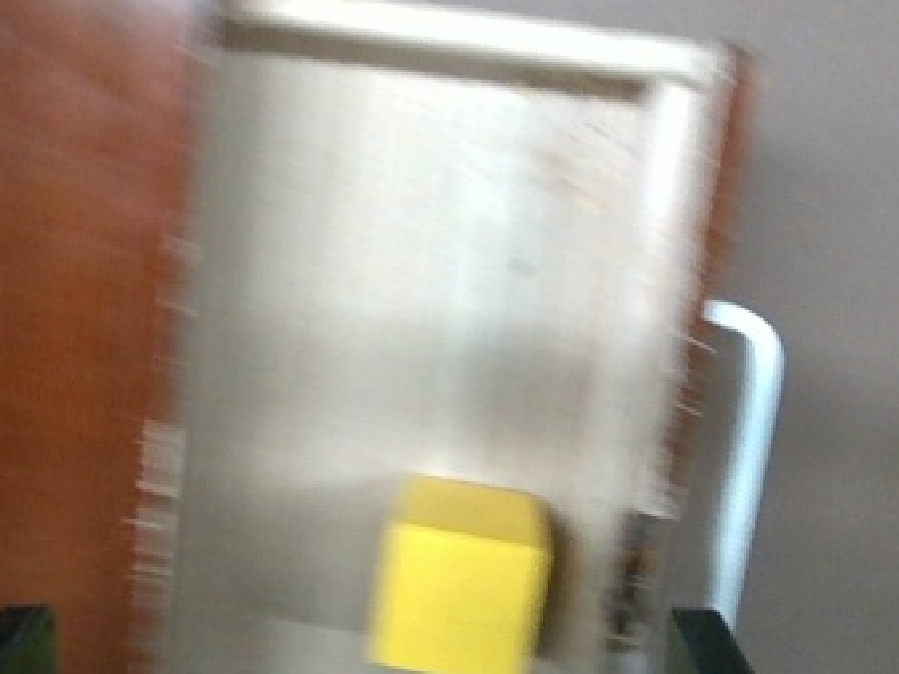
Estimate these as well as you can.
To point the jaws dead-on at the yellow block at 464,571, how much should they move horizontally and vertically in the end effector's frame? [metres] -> 0.022 m right, 0.059 m down.
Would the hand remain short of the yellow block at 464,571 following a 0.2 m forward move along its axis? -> Nope.
